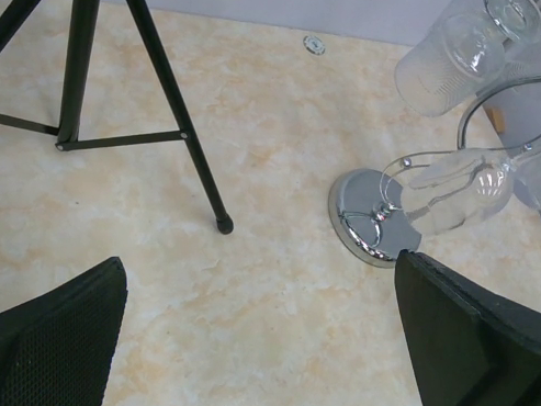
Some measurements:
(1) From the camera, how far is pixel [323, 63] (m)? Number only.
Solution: 0.792
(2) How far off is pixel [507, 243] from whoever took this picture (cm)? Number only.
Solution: 77.9
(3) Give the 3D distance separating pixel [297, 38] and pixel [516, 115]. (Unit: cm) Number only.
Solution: 49.6
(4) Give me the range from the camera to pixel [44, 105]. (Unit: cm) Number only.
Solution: 53.6
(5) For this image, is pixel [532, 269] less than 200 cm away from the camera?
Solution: yes
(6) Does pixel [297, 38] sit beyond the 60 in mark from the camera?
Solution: no
